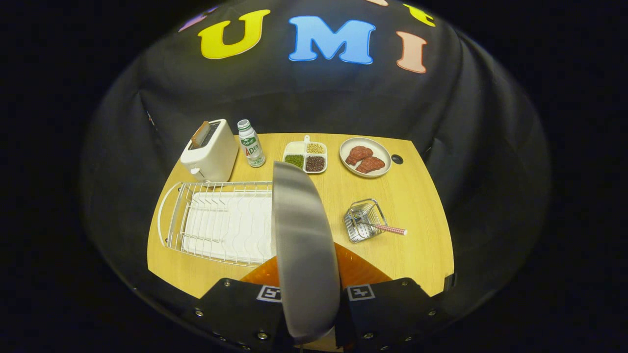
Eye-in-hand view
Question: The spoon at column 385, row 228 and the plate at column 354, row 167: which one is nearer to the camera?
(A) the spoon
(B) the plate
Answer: A

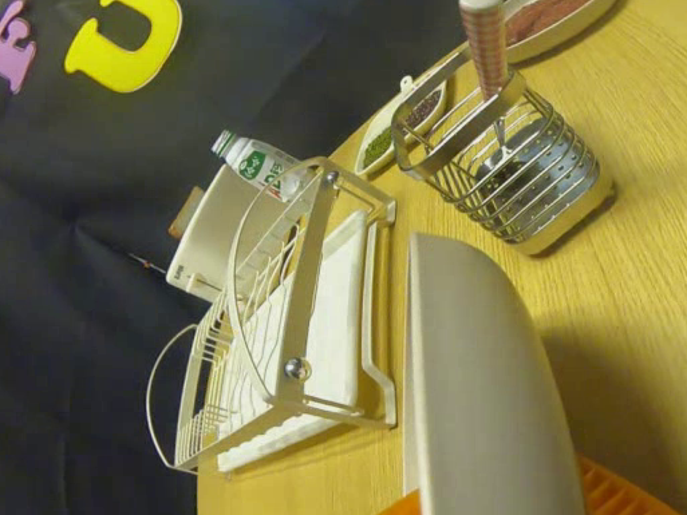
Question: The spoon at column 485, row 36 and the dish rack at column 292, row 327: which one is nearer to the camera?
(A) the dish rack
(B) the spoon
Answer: B

